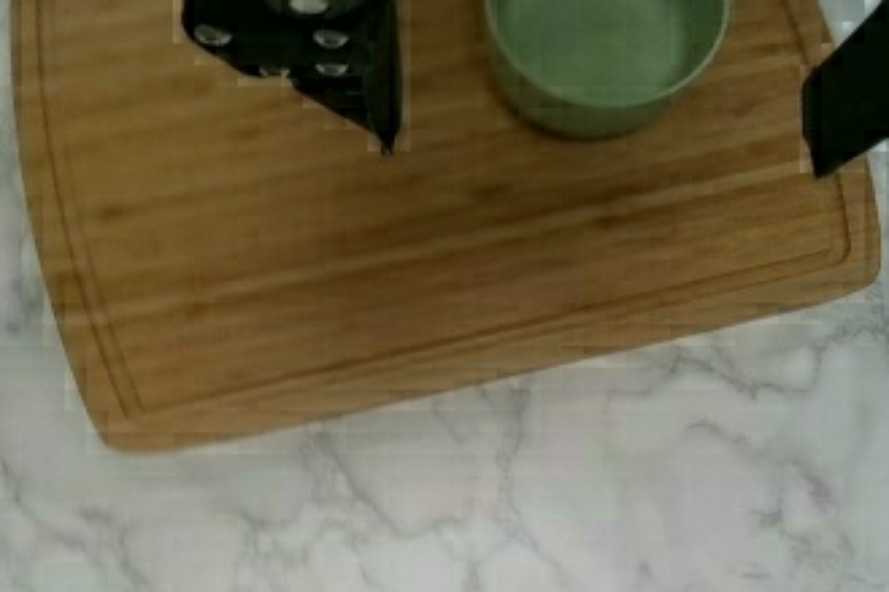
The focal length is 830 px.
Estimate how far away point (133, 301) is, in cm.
41.2
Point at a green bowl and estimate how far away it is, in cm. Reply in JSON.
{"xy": [603, 52], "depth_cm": 44.1}
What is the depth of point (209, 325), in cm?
41.1
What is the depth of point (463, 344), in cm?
41.7
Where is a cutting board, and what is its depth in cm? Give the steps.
Position in the image: (444, 271)
Opposite edges: (33, 224), (876, 224)
Apparent span = 876 - 33 = 843 px
Real span ≈ 42.9 cm
Depth = focal length · real span / apparent span = 830 · 42.9 / 843 = 42.2 cm
